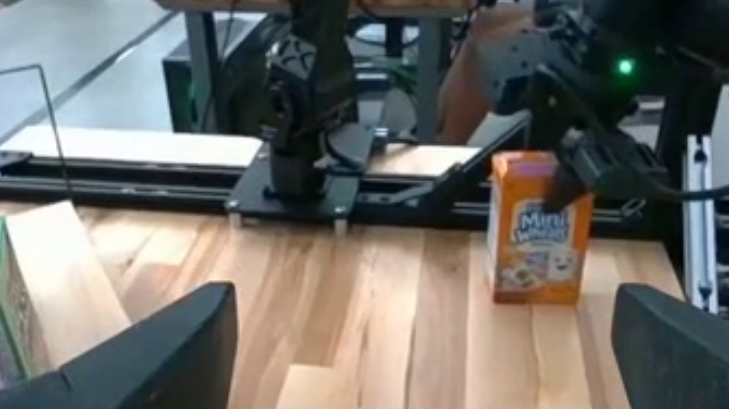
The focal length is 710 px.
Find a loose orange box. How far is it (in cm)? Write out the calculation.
Pixel: (536, 225)
Edge pixels: (488, 227), (588, 227)
Size in the image = 588 − 488 = 100 px
Actual size ≈ 8.0 cm
Distance from the camera = focal length × actual size ÷ size in the image = 710 × 8.0 ÷ 100 = 56.8 cm
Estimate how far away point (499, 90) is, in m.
0.465
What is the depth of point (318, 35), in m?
0.627
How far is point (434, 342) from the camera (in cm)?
56.2
